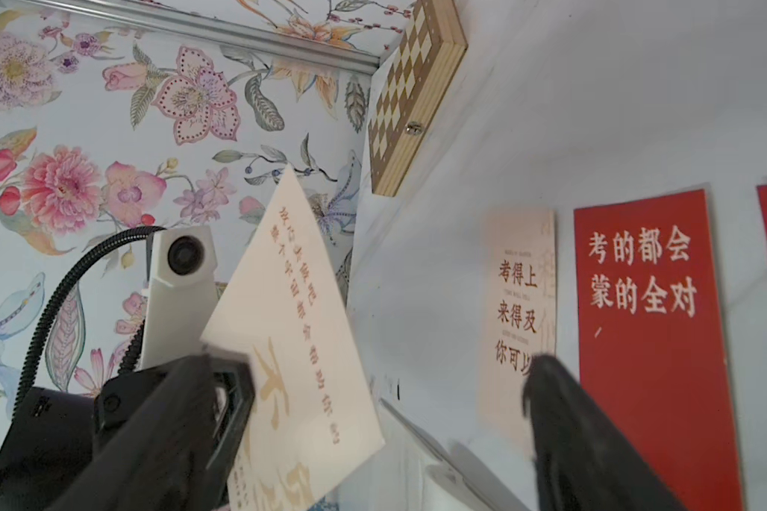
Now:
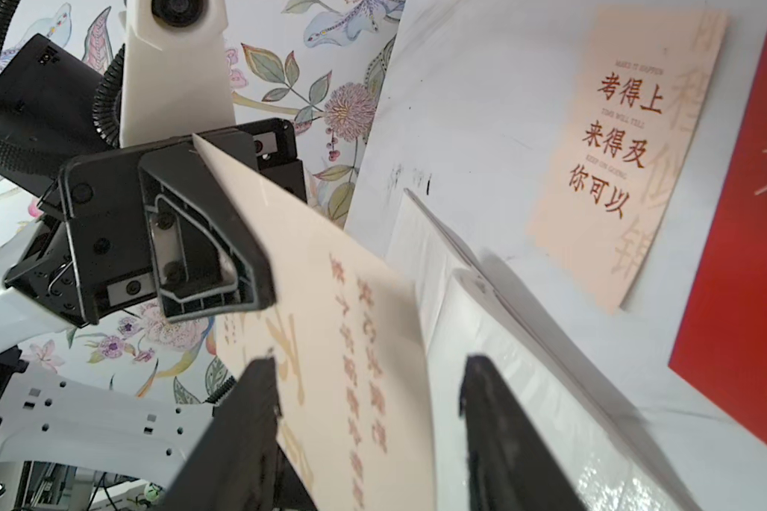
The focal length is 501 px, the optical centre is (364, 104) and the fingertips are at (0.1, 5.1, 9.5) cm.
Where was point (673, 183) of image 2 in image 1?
[554, 340]
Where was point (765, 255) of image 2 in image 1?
[609, 381]
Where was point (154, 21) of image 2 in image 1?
[169, 271]
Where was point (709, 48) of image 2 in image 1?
[550, 234]
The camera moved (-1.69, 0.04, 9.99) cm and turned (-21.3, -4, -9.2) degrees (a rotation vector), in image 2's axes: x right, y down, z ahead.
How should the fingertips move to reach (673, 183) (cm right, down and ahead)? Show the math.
Match in image 1: (554, 340)
Lens distortion: small
Without the rotation = (554, 340) rotated by (21.3, 4, 9.2) degrees = (550, 169)
Parallax in x = 550 − 673 = -123 px
Pixels from centre = 550 − 364 = 186 px
Depth = (focal length × move right − pixels from centre × move ahead) / parallax = (501 × (-1.69) − 186 × 9.99) / (-123) = (-846.69 − 1858.14) / (-123) = -2704.83 / (-123) = 22.0 cm
Right of the camera ≈ 13.6 cm
Down from the camera ≈ 3.3 cm
Offset = (right, down, depth) − fingertips = (13.6, 3.3, 22.0) − (0.1, 5.1, 9.5) = (13.5, -1.8, 12.5) cm
Between the fingers? no
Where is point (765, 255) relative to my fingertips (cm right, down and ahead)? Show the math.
Match in image 1: (609, 381)
Lens distortion: small
Without the rotation = (609, 381) rotated by (21.3, 4, 9.2) degrees = (589, 210)
Parallax in x = 589 − 765 = -176 px
Pixels from centre = 589 − 364 = 225 px
Depth = (focal length × move right − pixels from centre × move ahead) / parallax = (501 × (-1.69) − 225 × 9.99) / (-176) = (-846.69 − 2247.75) / (-176) = -3094.44 / (-176) = 17.6 cm
Right of the camera ≈ 14.1 cm
Down from the camera ≈ 5.0 cm
Offset = (right, down, depth) − fingertips = (14.1, 5.0, 17.6) − (0.1, 5.1, 9.5) = (14.0, -0.1, 8.1) cm
Between the fingers? no
